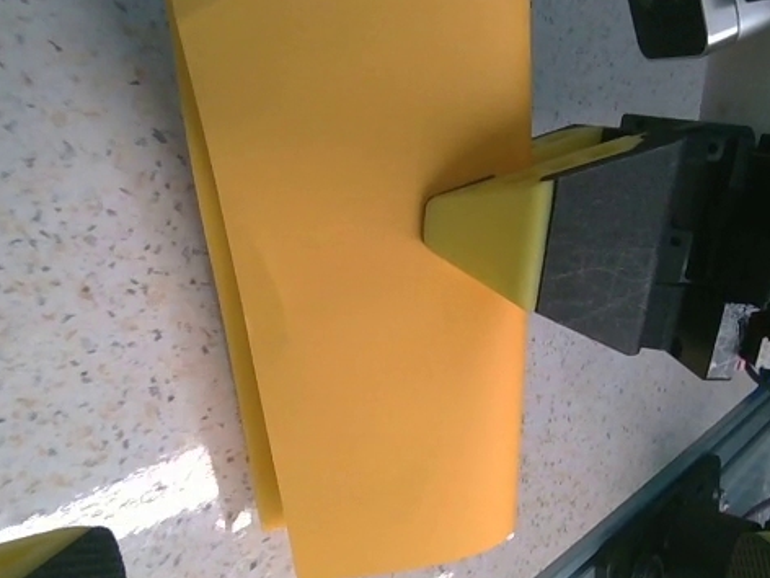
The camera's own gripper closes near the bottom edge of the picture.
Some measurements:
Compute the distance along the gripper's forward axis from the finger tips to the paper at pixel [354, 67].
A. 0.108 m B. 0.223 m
A

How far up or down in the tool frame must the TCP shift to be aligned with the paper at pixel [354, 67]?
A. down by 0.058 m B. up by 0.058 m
B

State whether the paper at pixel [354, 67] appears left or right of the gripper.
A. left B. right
A

